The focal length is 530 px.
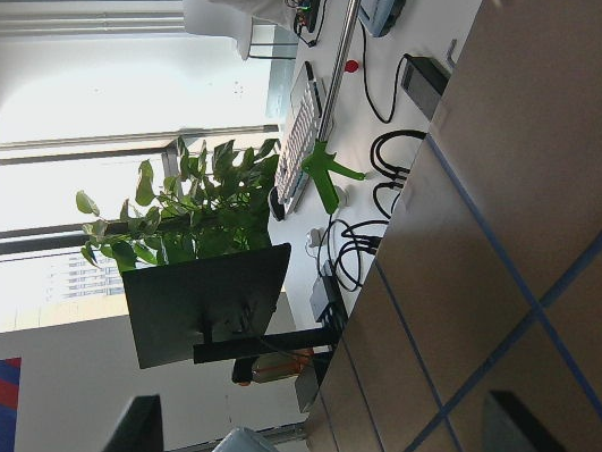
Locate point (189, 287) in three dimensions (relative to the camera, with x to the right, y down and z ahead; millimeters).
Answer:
(-213, 119, 1007)

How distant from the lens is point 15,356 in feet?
7.988

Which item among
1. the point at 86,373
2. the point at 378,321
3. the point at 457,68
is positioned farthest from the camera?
the point at 86,373

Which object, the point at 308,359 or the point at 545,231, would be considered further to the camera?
the point at 308,359

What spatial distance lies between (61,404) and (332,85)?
209.2 cm

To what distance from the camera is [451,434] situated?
644mm

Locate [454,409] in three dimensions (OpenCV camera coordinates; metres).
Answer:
(0.180, 0.216, 0.634)

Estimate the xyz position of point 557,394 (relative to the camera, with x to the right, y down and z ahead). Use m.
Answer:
(0.221, 0.145, 0.467)

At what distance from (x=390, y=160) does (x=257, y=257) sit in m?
0.317

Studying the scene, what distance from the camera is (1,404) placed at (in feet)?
7.454

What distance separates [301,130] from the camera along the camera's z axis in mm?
1217

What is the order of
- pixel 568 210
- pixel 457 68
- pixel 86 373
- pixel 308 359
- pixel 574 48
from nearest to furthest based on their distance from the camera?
pixel 574 48, pixel 568 210, pixel 457 68, pixel 308 359, pixel 86 373

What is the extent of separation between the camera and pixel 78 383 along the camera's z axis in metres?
2.392

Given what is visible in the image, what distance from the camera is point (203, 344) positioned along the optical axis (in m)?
1.126

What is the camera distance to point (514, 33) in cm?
45.8

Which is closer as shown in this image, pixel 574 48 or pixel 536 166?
pixel 574 48

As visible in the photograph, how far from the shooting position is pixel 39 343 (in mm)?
2492

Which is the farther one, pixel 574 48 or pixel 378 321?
pixel 378 321

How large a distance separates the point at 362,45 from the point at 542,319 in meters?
0.608

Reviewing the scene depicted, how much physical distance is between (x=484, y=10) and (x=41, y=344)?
8.418 feet

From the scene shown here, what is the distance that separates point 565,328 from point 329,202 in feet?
2.020

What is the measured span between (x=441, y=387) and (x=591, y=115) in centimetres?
38.3

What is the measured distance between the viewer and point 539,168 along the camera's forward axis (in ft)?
1.489
